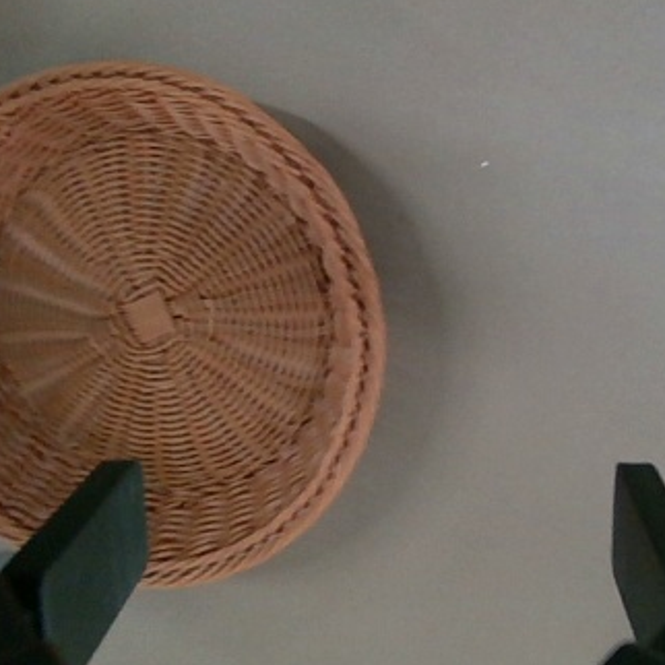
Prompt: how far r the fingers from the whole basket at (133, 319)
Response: I estimate 0.355 m.

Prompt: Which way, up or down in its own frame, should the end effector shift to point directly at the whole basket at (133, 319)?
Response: Move down.

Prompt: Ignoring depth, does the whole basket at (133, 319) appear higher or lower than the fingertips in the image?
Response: The whole basket at (133, 319) is higher in the image.

